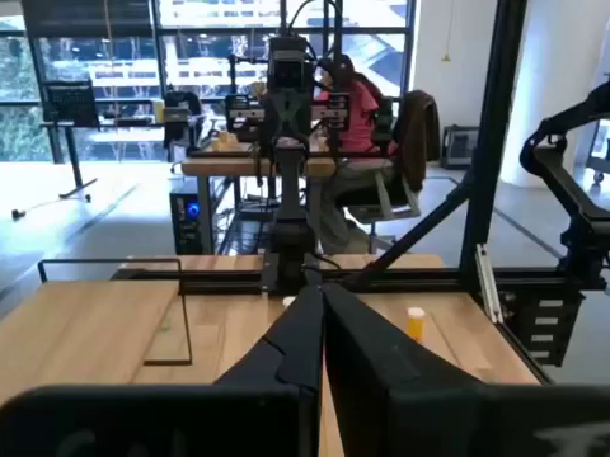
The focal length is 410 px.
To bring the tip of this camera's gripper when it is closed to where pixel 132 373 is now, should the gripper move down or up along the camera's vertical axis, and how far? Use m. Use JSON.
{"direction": "down", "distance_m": 0.126}

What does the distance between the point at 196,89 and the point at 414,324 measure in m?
3.927

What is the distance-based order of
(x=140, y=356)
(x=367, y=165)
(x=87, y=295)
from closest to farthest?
(x=140, y=356)
(x=87, y=295)
(x=367, y=165)

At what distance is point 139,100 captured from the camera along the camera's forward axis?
4028 mm

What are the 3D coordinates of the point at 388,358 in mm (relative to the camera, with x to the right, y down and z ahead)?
(13, 21, 67)

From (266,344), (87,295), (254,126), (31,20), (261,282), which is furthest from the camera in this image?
(31,20)

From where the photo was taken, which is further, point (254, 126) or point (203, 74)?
point (203, 74)

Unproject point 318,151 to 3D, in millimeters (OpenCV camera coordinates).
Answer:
(63, -387, 2091)

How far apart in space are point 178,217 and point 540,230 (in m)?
2.867

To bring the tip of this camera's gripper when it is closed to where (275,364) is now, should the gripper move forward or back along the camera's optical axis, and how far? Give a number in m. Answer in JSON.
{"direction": "back", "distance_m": 0.046}

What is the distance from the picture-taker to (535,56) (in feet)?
12.926

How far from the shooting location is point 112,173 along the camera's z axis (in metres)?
4.371

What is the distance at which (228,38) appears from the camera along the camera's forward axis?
3.967m

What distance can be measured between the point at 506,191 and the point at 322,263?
4092 mm

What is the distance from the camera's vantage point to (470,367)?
0.645 m

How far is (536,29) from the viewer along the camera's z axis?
3.876 metres

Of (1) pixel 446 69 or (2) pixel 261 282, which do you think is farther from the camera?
(1) pixel 446 69

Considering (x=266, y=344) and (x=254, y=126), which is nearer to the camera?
(x=266, y=344)

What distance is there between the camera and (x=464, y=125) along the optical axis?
4392 mm

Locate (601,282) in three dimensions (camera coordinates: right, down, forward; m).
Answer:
(0.608, 0.111, 0.872)

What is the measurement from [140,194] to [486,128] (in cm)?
382.5

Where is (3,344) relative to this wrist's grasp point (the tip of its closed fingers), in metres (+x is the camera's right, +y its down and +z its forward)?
(-0.339, 0.109, 0.323)

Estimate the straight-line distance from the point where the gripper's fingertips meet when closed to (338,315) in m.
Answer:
0.024

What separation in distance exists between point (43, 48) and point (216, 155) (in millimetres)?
3107

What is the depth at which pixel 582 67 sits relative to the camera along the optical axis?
3.919m

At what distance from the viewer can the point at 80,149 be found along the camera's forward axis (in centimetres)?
416.1

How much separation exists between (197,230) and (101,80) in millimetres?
2385
